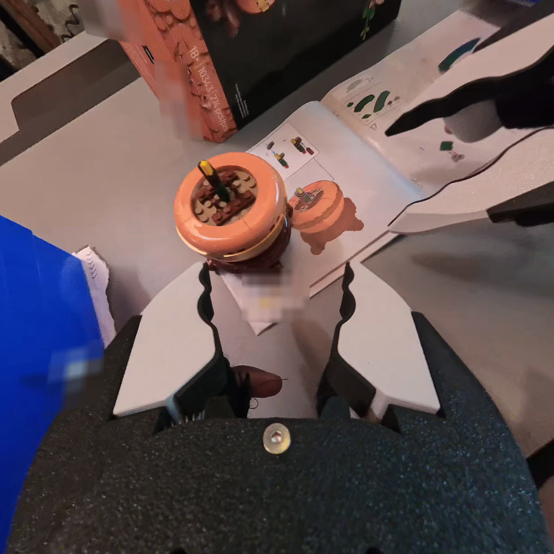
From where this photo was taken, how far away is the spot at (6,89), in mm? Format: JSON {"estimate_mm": 380}
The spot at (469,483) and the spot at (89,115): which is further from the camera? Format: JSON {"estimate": "spot at (89,115)"}
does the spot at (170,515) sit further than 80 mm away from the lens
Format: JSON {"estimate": false}
